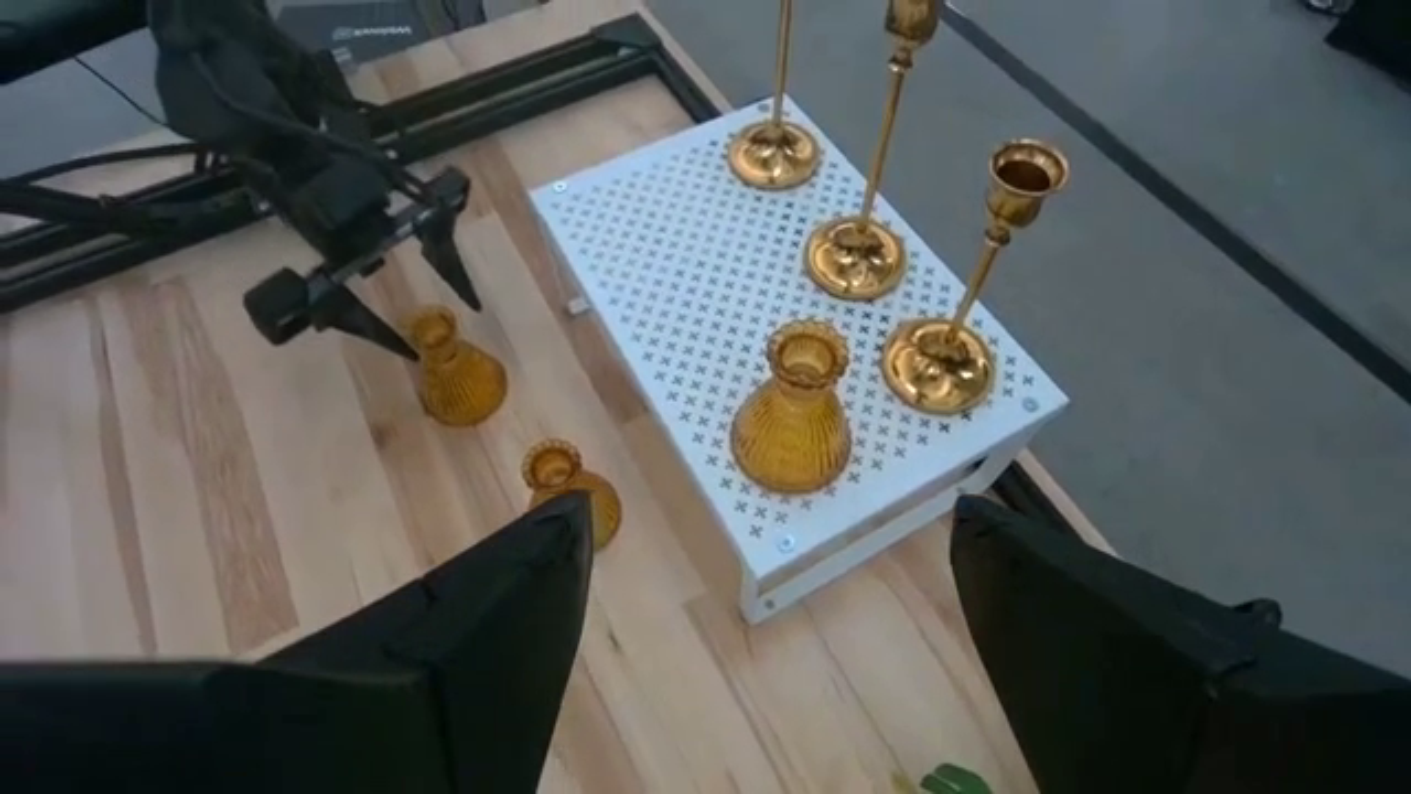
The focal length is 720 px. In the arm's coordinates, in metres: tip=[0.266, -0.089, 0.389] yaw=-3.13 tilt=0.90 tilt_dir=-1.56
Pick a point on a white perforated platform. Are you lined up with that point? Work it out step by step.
White perforated platform: at (677, 243)
Where the gripper would land if lowered straight down: (727, 757)
Offset right in the picture ≈ -0.031 m
Offset up in the picture ≈ 0.302 m
Picture right, in the arm's axes = (cos(yaw), sin(yaw)) = (cos(-3.13), sin(-3.13)) = (-1.000, -0.012)
Picture up, in the arm's axes = (-sin(yaw), cos(yaw)) = (0.012, -1.000)
Move = offset right * picture right + offset up * picture up = -0.031 * (-1.000, -0.012) + 0.302 * (0.012, -1.000) = (0.035, -0.302) m
New position = tip + move = (0.266, -0.089) + (0.035, -0.302) = (0.301, -0.391) m
Length of the move = sqrt(0.035^2 + (-0.302)^2) = 0.304 m
Lined up (within 0.02 m)? 0.304 >= 0.02, so no
